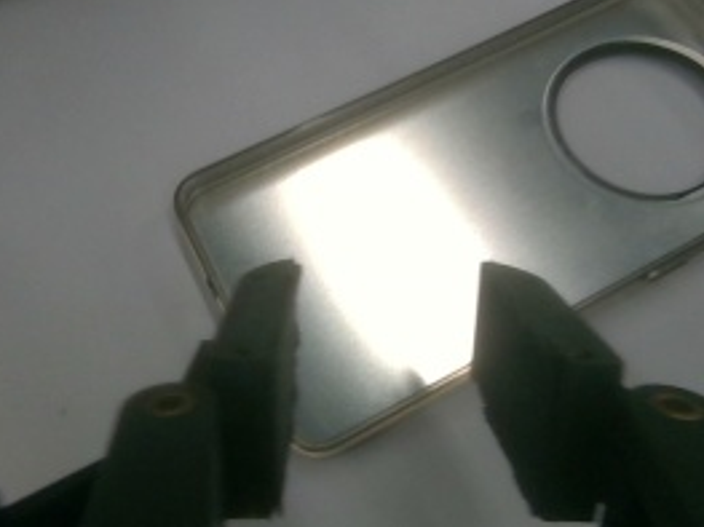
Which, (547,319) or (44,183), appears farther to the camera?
(44,183)

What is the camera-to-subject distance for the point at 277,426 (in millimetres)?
77

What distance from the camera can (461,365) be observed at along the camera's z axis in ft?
0.463

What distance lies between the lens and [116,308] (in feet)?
0.472

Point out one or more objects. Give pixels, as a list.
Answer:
- grey see-through phone case (517, 188)

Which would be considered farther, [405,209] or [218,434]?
[405,209]

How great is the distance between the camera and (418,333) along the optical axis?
0.470 feet

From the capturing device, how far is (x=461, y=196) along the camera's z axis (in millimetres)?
157

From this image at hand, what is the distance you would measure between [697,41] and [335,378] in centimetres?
14.7

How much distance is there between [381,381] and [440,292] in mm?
27

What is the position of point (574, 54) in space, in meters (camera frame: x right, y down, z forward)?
(0.065, -0.061, 0.172)

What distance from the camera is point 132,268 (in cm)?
14.8

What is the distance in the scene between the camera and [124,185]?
0.156 metres

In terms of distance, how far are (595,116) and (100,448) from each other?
156 mm

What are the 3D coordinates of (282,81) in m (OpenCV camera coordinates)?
(-0.020, -0.053, 0.168)

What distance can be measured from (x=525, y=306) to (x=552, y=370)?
13 millimetres

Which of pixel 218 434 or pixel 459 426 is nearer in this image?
pixel 218 434

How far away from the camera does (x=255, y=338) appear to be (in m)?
0.078
